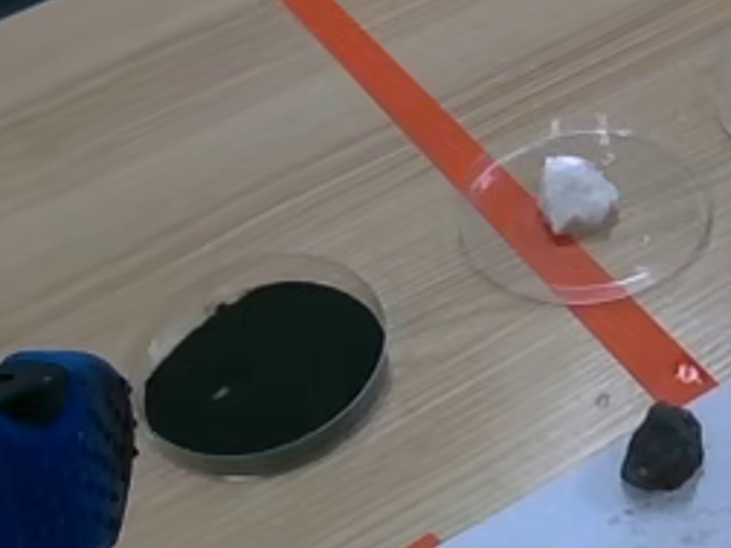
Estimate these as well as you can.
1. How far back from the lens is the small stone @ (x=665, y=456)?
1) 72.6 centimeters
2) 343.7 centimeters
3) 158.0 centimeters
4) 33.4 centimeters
4
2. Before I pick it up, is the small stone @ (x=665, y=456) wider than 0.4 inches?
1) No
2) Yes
2
